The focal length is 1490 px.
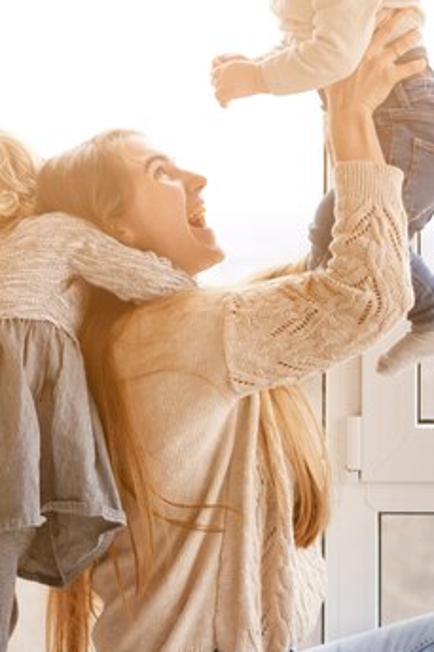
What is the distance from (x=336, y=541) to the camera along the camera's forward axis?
237 centimetres

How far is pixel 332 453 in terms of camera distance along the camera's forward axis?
2365mm

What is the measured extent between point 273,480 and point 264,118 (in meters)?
0.69

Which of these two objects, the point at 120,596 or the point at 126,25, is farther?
the point at 126,25

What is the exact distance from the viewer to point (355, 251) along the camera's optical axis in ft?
5.89

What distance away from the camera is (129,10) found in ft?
7.74

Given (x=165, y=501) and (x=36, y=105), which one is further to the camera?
(x=36, y=105)

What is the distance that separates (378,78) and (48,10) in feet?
2.27

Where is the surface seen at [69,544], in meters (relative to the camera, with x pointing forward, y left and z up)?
(1.85, 0.18, -0.27)

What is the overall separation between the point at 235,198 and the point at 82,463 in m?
0.72

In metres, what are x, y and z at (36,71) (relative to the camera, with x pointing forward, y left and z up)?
(2.37, 0.29, 0.41)

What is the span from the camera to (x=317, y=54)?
184 centimetres

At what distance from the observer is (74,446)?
1798 millimetres

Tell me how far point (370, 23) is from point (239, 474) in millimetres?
589

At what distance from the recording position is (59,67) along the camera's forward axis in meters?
2.37

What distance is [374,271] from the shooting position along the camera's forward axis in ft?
5.86

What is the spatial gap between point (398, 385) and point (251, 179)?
404mm

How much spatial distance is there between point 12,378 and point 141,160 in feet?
1.10

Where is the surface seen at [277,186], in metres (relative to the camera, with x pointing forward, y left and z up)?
(2.38, -0.10, 0.22)

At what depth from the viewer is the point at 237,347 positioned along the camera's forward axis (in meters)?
1.80
